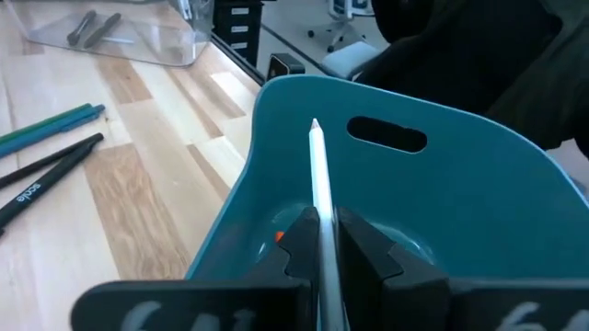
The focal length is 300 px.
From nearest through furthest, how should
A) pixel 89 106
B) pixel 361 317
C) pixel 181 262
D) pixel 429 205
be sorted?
pixel 361 317, pixel 181 262, pixel 429 205, pixel 89 106

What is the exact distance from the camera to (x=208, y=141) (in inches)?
12.92

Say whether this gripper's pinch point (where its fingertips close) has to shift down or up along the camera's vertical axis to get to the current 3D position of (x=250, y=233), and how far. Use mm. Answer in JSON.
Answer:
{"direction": "down", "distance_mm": 32}

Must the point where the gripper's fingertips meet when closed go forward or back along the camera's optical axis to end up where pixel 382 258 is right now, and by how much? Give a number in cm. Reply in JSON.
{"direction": "back", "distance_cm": 4.3}

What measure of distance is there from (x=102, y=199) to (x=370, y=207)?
0.230m

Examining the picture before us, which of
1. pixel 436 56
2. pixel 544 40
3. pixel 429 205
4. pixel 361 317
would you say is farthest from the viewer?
pixel 436 56

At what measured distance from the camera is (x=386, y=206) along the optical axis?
10.31 inches

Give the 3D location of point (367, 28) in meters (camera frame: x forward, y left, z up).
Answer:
(3.535, -0.837, 1.666)

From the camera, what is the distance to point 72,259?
0.680ft

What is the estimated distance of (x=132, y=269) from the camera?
211 millimetres

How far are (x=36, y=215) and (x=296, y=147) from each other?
8.15 inches

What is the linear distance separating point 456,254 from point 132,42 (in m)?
0.480

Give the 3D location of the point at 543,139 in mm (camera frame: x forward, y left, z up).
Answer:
(604, -504, 60)

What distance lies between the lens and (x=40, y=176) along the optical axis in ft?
0.831

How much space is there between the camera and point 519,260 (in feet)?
0.628

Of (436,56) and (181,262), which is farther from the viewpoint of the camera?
(436,56)

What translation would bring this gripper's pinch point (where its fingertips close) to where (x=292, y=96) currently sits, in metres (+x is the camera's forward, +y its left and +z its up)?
(0.099, 0.014, 0.070)

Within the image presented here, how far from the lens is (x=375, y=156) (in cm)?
23.9

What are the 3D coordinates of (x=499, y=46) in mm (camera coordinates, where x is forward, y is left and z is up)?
(609, -417, 253)

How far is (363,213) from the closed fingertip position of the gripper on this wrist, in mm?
170

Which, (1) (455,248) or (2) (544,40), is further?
(2) (544,40)

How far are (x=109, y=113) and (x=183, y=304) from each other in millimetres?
363

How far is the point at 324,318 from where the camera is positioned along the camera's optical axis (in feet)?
0.268

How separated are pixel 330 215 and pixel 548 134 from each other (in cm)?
70.8

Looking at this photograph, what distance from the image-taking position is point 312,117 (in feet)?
0.733

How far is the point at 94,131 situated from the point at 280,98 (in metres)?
0.225

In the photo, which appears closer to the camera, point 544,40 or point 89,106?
point 89,106
